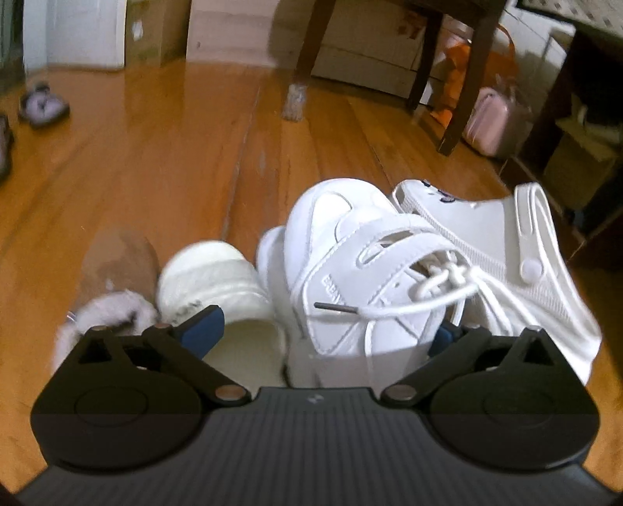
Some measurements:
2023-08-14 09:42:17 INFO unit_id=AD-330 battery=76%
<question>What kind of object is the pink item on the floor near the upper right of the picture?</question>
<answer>It is a pink bag.</answer>
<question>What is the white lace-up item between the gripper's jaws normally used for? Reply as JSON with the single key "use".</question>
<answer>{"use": "wearing on the foot"}</answer>
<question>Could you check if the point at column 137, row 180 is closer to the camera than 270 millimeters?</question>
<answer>Nope.</answer>
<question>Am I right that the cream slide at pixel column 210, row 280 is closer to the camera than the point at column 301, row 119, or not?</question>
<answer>Yep.</answer>
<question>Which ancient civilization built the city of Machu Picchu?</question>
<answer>The Inca civilization built Machu Picchu.</answer>
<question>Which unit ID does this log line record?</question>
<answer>The log line records the unit ID AD-330.</answer>
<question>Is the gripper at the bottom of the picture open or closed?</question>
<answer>The gripper is open.</answer>
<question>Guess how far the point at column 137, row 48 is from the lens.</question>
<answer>695 millimeters.</answer>
